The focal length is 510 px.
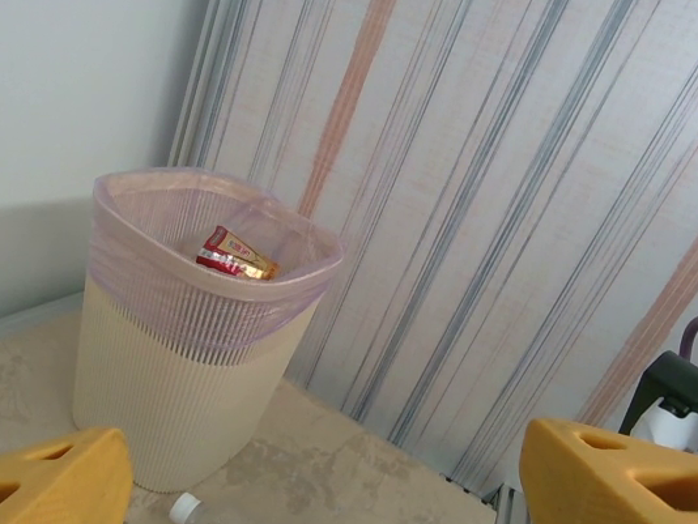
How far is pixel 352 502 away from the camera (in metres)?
0.668

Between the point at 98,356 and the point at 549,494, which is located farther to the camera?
the point at 98,356

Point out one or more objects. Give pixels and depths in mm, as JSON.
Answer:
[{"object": "bin", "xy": [184, 340], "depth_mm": 474}]

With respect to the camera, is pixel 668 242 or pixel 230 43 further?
pixel 230 43

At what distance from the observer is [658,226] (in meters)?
0.676

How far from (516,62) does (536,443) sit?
70.0cm

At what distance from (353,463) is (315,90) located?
1.857 feet

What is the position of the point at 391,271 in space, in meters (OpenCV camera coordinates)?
(0.066, 0.014, 0.817)

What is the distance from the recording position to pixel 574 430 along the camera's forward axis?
0.087m

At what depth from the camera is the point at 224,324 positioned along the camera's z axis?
467 millimetres

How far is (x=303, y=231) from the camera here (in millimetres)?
650

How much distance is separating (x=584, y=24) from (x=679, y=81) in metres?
0.132

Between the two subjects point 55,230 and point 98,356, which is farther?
point 55,230

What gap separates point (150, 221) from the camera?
63.4 cm

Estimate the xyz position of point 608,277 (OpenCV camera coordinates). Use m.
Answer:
(0.350, 0.021, 0.709)

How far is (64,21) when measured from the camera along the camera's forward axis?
25.66 inches

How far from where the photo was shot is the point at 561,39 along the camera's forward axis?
26.37 inches

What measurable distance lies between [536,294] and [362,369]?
307 millimetres
